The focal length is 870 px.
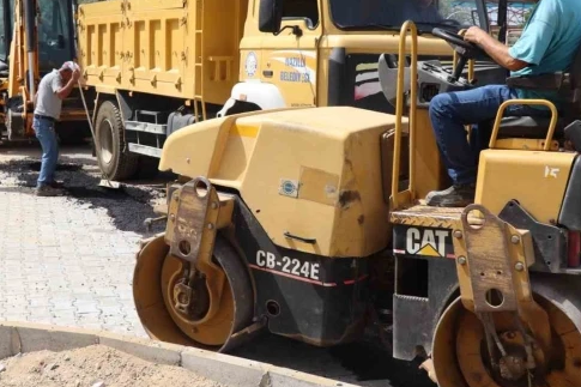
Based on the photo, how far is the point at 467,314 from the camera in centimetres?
419

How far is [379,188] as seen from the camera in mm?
4568

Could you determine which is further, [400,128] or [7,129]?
[7,129]

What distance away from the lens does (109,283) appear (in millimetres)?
6612

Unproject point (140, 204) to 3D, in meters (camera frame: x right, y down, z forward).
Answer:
(-1.71, 0.12, 9.94)

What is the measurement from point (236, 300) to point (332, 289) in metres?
0.56

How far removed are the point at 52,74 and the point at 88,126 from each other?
5023mm

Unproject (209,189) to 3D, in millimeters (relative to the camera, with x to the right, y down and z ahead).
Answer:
(-442, -20, 4721)

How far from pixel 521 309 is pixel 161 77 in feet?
22.5

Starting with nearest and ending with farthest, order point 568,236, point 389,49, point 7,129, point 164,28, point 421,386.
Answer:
point 568,236 → point 421,386 → point 389,49 → point 164,28 → point 7,129

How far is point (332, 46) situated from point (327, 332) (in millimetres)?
3028

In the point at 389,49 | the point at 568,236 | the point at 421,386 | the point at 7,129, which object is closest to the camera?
the point at 568,236

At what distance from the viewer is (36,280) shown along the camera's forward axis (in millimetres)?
6611

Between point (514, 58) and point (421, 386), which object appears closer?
point (514, 58)

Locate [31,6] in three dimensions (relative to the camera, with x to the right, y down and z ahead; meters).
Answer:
(-3.97, -2.86, 13.24)

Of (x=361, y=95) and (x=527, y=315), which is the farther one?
(x=361, y=95)

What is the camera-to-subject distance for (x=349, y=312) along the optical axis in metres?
4.65

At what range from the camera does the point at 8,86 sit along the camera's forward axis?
14036 millimetres

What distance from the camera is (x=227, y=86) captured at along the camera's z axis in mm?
8974

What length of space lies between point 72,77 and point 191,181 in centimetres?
602

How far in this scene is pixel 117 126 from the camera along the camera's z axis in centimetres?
1136

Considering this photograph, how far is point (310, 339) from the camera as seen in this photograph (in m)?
4.66

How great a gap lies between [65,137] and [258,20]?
341 inches
